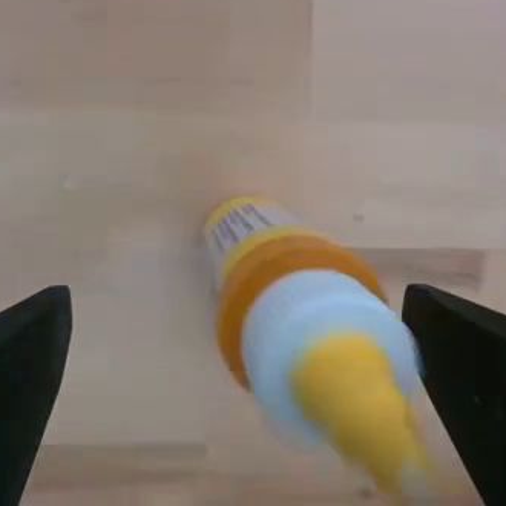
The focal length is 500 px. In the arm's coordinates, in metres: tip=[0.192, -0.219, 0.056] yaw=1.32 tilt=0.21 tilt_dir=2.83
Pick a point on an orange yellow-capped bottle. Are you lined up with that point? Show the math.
Orange yellow-capped bottle: at (316, 342)
Going straight down, the gripper lands at: (251, 311)
Offset right in the picture ≈ 0.007 m
Offset up in the picture ≈ 0.005 m, after correcting for the viewing angle (in raw pixels, the point is below the landing spot)
Picture right, in the arm's axes = (cos(yaw), sin(yaw)) = (cos(1.32), sin(1.32)) = (0.248, 0.969)
Picture up, in the arm's axes = (-sin(yaw), cos(yaw)) = (-0.969, 0.248)
Move = offset right × picture right + offset up × picture up = 0.007 × (0.248, 0.969) + 0.005 × (-0.969, 0.248) = (-0.003, 0.008) m
New position = tip + move = (0.192, -0.219) + (-0.003, 0.008) = (0.189, -0.211) m
Length of the move = √((-0.003)² + 0.008²) = 0.009 m
Lined up (within 0.02 m)? 0.009 < 0.02, so yes
